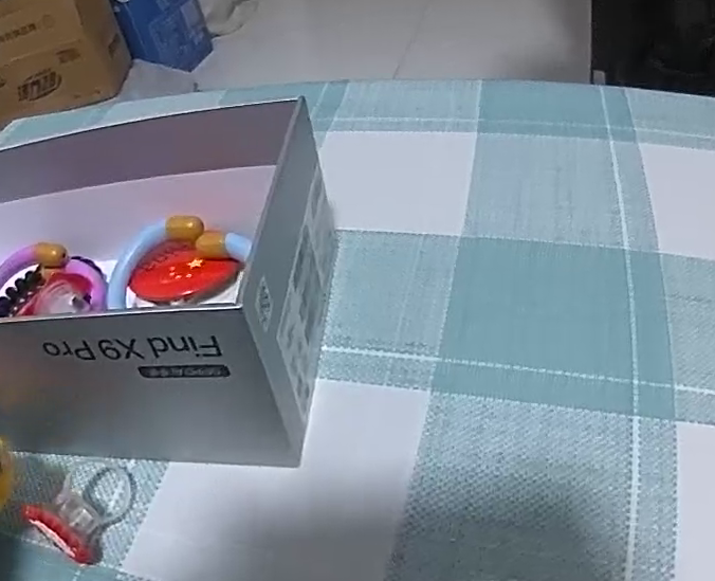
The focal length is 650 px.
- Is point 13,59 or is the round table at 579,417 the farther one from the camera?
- Point 13,59
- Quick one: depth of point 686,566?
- 14.0cm
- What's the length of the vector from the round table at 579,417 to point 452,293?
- 6.2cm
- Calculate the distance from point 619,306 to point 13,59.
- 112.1cm
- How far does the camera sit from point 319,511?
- 16.6cm
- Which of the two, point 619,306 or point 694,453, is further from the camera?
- Point 619,306
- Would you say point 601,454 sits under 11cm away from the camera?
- No
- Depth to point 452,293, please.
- 21.9cm
